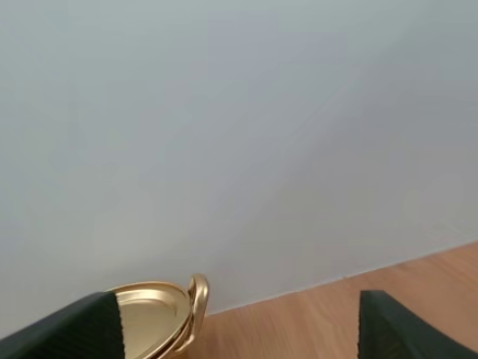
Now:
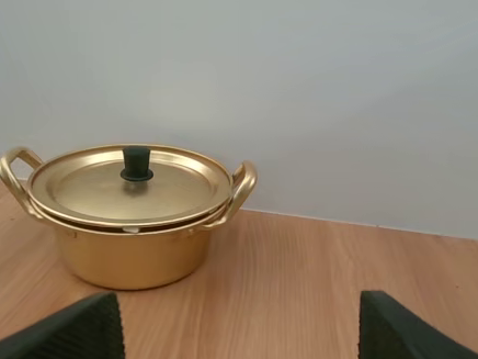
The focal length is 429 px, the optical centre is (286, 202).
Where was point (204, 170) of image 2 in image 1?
[160, 295]
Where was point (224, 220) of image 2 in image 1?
[192, 337]
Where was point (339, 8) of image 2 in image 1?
[226, 108]
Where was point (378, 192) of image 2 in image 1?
[331, 247]
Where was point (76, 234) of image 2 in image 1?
out of view
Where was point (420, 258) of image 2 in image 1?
[391, 292]
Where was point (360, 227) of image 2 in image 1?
[328, 285]
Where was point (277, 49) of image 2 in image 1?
[188, 162]
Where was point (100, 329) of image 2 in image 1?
on the gripper
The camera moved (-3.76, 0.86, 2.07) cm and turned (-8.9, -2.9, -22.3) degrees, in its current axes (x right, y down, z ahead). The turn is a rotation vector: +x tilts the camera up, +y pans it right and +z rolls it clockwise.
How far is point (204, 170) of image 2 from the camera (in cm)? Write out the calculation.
In image 1: (160, 295)
Lens distortion: small
Without the rotation = (160, 295) rotated by (8.9, 2.9, 22.3) degrees = (172, 179)
Parallax in x = 172 - 204 = -32 px
Pixels from centre = 172 - 286 = -114 px
Depth = (focal length * move right - pixels from centre * move ahead) / parallax = (429 * (-3.76) - (-114) * 2.07) / (-32) = (-1613.04 - (-235.98)) / (-32) = -1377.06 / (-32) = 43.0 cm
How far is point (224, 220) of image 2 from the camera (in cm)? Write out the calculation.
In image 1: (192, 337)
Lens distortion: small
Without the rotation = (192, 337) rotated by (8.9, 2.9, 22.3) degrees = (187, 228)
Parallax in x = 187 - 224 = -37 px
Pixels from centre = 187 - 286 = -99 px
Depth = (focal length * move right - pixels from centre * move ahead) / parallax = (429 * (-3.76) - (-99) * 2.07) / (-37) = (-1613.04 - (-204.93)) / (-37) = -1408.11 / (-37) = 38.1 cm
